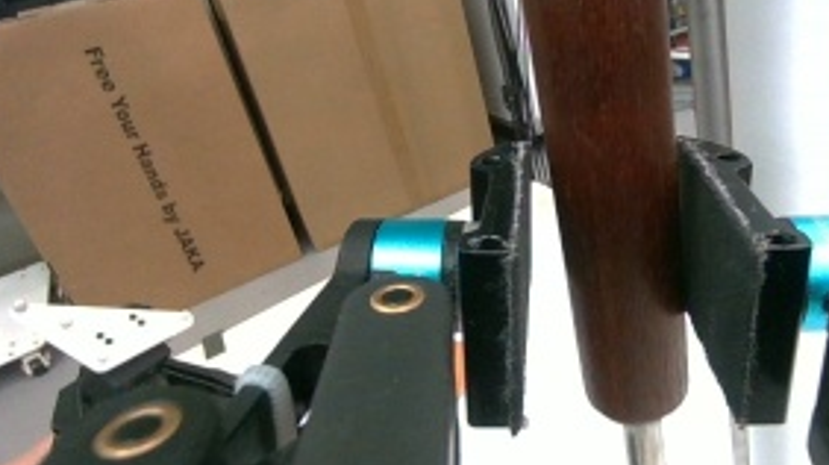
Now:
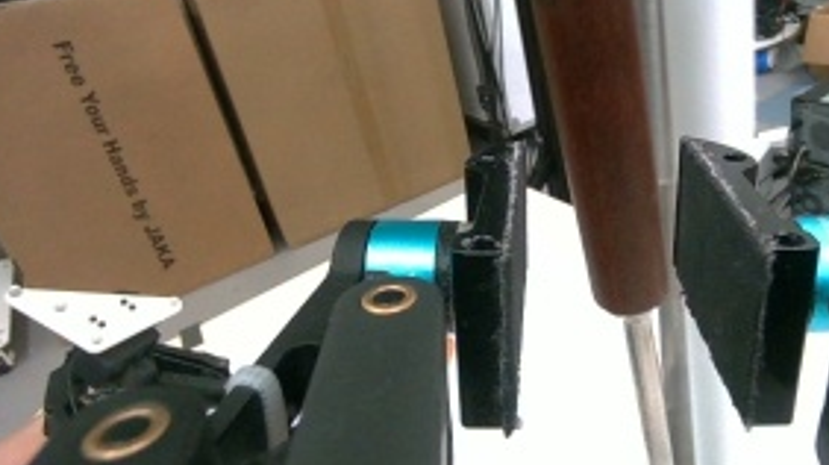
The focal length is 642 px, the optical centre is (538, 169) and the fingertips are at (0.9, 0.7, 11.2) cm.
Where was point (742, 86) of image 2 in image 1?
[822, 80]
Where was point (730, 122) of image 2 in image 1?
[801, 118]
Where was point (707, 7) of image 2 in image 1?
out of view
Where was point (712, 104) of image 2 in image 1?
[784, 99]
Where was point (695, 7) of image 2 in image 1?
out of view
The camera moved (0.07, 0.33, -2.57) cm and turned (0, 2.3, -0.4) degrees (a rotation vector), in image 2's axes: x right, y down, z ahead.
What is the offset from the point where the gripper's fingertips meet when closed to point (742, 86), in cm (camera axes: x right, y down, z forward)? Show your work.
In image 1: (822, 80)
Lens distortion: small
Corrected for the turn = (822, 80) rotated by (0, -2.3, 0.4) degrees = (792, 83)
Shift in x = 792 - 742 = 50 px
Pixels from centre = 792 - 538 = 254 px
Depth = (focal length * move right - pixels from centre * move ahead) / shift = (642 * 0.07 - 254 * (-2.57)) / 50 = (44.94 - (-652.78)) / 50 = 697.72 / 50 = 14.0 cm
Right of the camera = (x - centre x) * depth / focal length = (742 - 538) * 14.0 / 642 = 4.4 cm
Down from the camera = (y - centre y) * depth / focal length = (86 - 169) * 14.0 / 642 = -1.8 cm
From the fingertips = (right, down, depth) - fingertips = (4.4, -1.8, 14.0) - (0.9, 0.7, 11.2) = (3.5, -2.5, 2.8) cm
Would closing now pinch that exact spot? no
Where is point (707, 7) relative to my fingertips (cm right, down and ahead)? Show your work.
In image 1: out of view, so can't triangulate
Estimated depth ≈ 12.9 cm
Right of the camera = (x - centre x) * depth / focal length = (707 - 538) * 12.9 / 642 = 3.4 cm
Down from the camera = (y - centre y) * depth / focal length = (7 - 169) * 12.9 / 642 = -3.3 cm
From the fingertips = (right, down, depth) - fingertips = (3.4, -3.3, 12.9) - (0.9, 0.7, 11.2) = (2.5, -4.0, 1.7) cm
Would closing now pinch that exact spot? no
